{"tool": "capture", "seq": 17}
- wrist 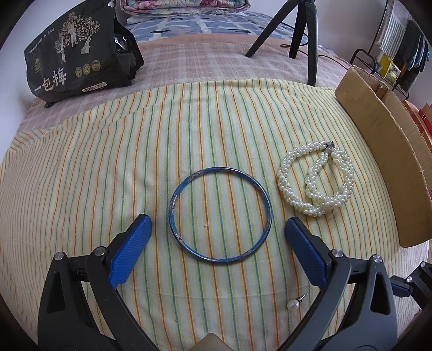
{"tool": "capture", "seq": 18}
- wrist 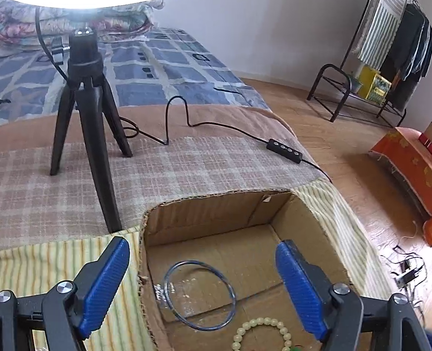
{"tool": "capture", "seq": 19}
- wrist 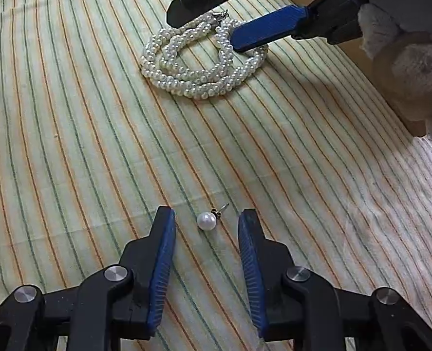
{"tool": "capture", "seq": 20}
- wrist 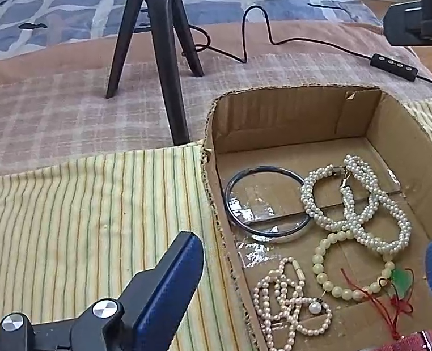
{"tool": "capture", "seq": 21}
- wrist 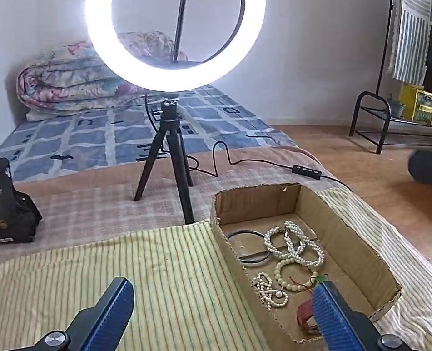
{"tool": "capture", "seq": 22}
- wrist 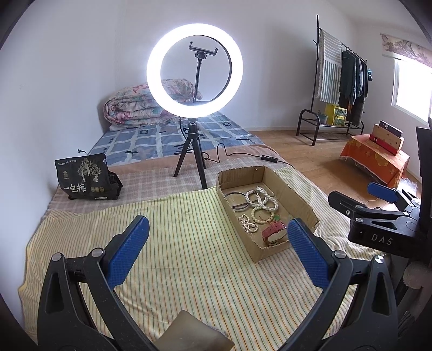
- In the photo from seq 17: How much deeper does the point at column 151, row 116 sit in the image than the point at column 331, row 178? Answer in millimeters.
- Approx. 21 mm.
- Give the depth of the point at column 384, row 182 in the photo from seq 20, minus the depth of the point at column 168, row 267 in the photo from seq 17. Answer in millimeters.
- 192 mm.
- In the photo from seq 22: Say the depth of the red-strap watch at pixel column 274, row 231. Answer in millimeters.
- Approx. 296 mm.
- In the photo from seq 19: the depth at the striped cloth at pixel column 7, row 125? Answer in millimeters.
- Approx. 128 mm.
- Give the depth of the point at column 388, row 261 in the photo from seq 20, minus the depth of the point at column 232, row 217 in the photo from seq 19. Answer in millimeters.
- 94 mm.
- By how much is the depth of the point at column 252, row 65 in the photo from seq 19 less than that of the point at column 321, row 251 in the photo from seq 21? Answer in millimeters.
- 199 mm.
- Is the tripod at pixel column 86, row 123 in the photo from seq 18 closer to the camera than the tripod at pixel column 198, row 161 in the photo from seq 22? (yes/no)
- Yes.
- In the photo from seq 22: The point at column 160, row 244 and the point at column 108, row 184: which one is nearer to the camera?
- The point at column 160, row 244.
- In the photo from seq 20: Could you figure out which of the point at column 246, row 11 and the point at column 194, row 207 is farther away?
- The point at column 246, row 11.
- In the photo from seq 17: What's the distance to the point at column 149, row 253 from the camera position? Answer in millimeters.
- Approx. 93 mm.
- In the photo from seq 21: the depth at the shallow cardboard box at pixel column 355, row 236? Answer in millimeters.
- Approx. 347 mm.
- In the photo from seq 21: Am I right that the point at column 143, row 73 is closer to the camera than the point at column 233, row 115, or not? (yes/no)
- Yes.
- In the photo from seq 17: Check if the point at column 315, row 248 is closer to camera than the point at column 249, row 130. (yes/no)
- Yes.
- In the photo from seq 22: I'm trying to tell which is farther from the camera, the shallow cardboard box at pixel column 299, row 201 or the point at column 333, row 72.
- The point at column 333, row 72.
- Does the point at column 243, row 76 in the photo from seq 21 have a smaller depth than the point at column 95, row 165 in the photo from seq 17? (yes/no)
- No.
